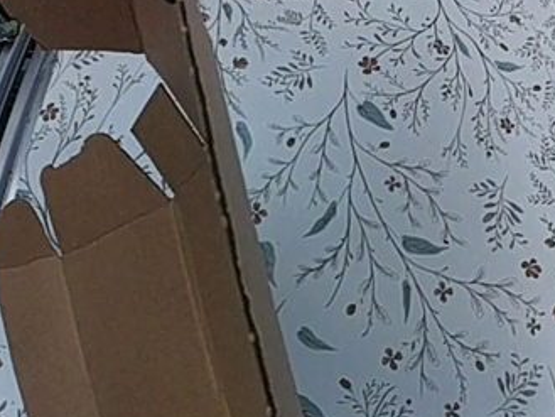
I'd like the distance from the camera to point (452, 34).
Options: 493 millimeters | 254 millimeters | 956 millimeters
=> 493 millimeters
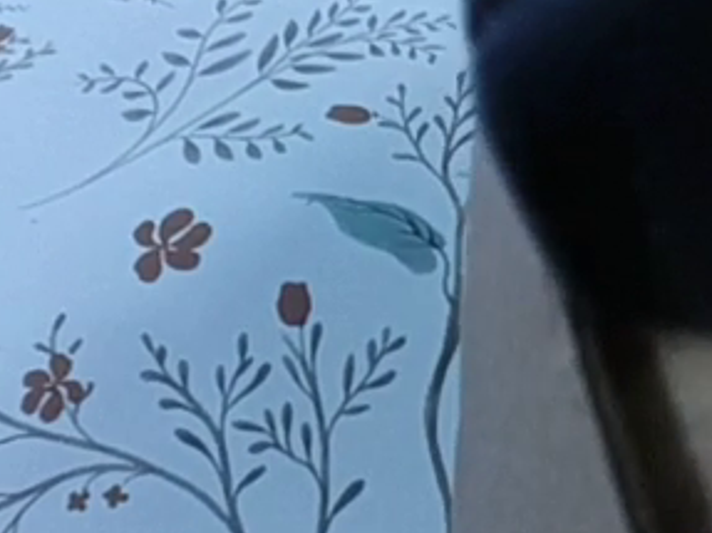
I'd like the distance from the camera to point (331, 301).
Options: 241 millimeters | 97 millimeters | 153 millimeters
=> 153 millimeters
